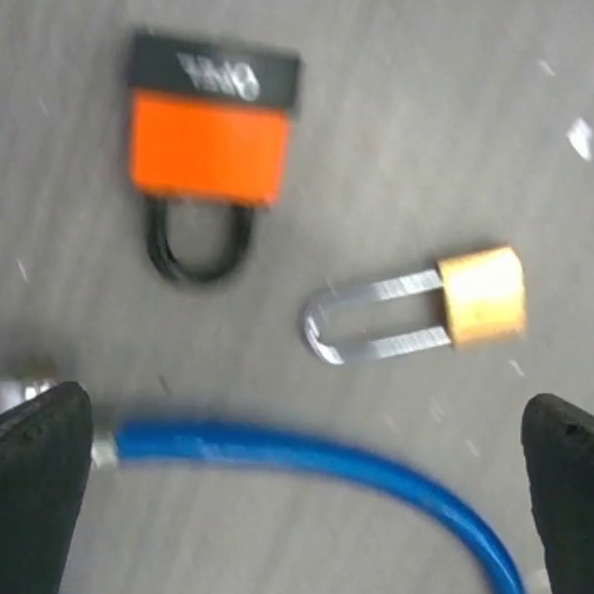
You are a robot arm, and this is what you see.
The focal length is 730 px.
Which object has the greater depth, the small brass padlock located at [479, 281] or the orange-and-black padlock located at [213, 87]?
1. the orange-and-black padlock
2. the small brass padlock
2
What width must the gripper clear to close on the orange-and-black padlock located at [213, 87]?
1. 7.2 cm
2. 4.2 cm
2
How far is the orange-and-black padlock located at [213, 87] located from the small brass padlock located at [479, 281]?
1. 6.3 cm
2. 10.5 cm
2
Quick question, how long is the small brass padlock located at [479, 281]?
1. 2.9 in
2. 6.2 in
1
